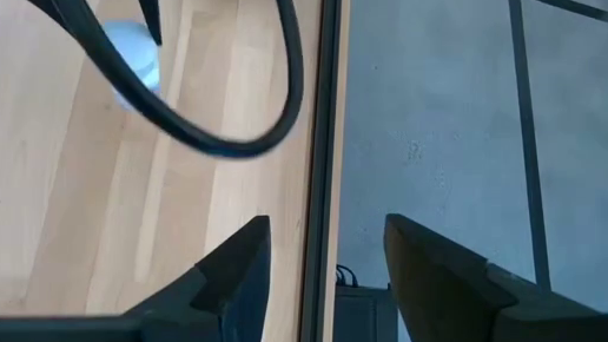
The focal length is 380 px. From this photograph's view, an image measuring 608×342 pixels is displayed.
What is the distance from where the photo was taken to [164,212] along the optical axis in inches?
14.24

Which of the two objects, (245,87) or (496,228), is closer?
(245,87)

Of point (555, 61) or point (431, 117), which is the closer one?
point (431, 117)

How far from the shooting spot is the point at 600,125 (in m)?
1.796

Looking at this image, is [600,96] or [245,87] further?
[600,96]

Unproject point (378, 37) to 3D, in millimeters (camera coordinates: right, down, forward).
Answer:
(292, -524, 1490)

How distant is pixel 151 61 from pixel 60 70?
0.157 meters

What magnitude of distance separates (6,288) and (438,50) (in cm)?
160.2

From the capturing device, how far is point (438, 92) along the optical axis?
1.516 metres

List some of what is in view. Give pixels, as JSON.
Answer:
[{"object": "black cable", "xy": [228, 149]}]

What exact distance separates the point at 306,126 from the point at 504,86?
59.50 inches

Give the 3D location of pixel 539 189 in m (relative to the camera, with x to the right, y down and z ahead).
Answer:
(0.957, 0.074, 1.562)

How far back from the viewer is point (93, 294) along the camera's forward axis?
328mm

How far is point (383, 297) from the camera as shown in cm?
76.5

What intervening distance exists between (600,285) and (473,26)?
3.967 ft

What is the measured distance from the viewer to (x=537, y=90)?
5.580 ft

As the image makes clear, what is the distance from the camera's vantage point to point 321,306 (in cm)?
37.4

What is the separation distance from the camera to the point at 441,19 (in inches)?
63.22
